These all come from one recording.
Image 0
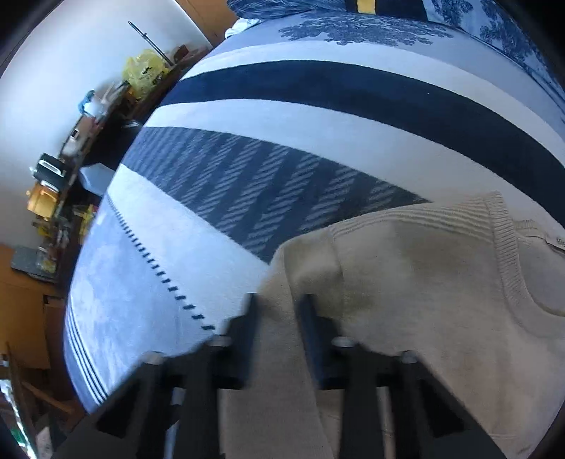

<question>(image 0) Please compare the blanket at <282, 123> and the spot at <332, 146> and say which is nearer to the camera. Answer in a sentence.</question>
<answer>The blanket at <282, 123> and the spot at <332, 146> differ in depth, and the closer of them is the spot at <332, 146>.</answer>
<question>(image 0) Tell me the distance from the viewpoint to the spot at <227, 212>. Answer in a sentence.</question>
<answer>Looking through the camera, the spot at <227, 212> is about 18.3 cm away.</answer>
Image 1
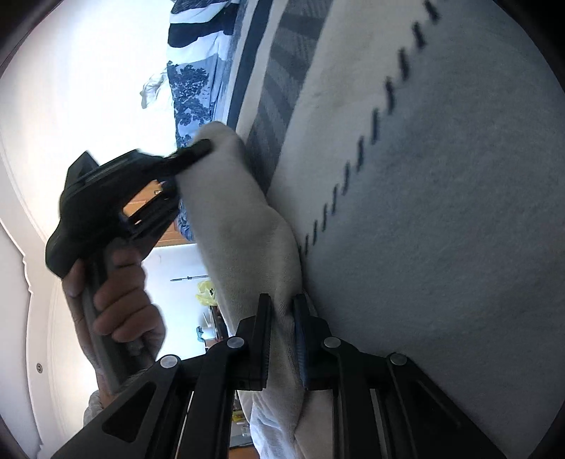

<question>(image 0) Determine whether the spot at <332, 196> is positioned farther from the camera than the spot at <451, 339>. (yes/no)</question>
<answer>yes</answer>
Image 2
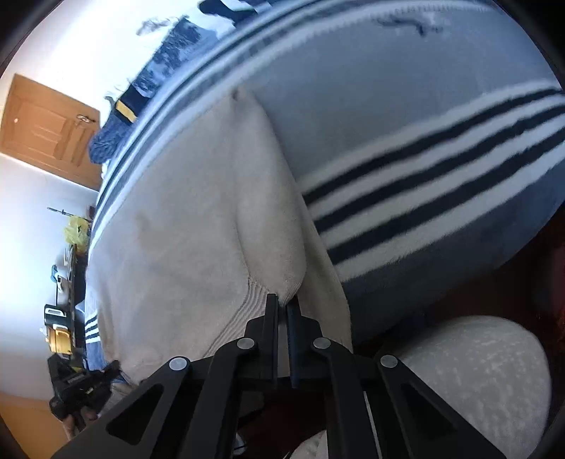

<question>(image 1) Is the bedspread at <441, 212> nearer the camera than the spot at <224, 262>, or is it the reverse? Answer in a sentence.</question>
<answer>Looking at the bedspread at <441, 212> and the spot at <224, 262>, the camera sits closer to the bedspread at <441, 212>.</answer>
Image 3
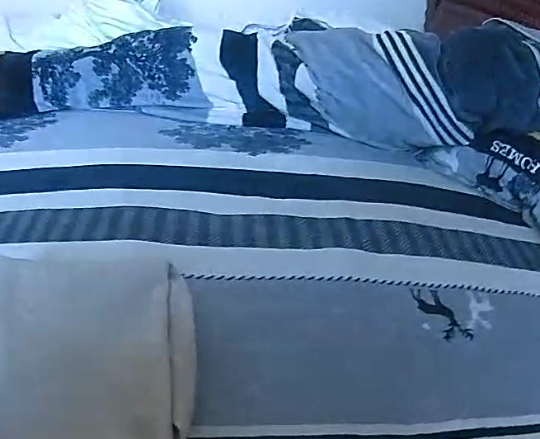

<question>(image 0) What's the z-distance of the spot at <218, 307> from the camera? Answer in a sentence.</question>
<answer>The camera's distance to the spot at <218, 307> comes out to 16.0 cm.</answer>
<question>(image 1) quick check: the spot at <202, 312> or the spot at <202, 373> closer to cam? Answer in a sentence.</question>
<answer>Between the spot at <202, 312> and the spot at <202, 373>, the one that comes first in depth is the spot at <202, 373>.</answer>
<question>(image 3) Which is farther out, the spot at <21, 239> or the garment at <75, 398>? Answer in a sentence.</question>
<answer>Checking the spot at <21, 239> against the garment at <75, 398>, the farther from the camera turns out to be the spot at <21, 239>.</answer>
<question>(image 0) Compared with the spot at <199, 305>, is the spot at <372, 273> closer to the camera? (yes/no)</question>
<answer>yes</answer>
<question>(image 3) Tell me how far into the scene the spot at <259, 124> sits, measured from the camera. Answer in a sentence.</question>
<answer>Seen from the camera, the spot at <259, 124> lies at a depth of 116.1 cm.</answer>
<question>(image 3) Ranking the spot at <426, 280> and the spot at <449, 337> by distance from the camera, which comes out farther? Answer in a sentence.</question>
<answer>When the spot at <426, 280> and the spot at <449, 337> are compared by camera distance, the farther is the spot at <426, 280>.</answer>
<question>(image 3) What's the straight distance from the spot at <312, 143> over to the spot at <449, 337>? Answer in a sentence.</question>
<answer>distance from the spot at <312, 143> to the spot at <449, 337> is roughly 57.3 cm</answer>
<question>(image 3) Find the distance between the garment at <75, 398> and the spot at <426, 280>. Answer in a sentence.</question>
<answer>The spot at <426, 280> lies at a distance from the garment at <75, 398> of about 52.4 cm.</answer>
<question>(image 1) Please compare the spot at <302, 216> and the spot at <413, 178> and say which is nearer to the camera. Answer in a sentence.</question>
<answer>Looking at the spot at <302, 216> and the spot at <413, 178>, the camera sits closer to the spot at <413, 178>.</answer>
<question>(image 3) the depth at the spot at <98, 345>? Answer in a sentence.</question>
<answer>Measured from the camera, the spot at <98, 345> is 47.3 cm away.</answer>
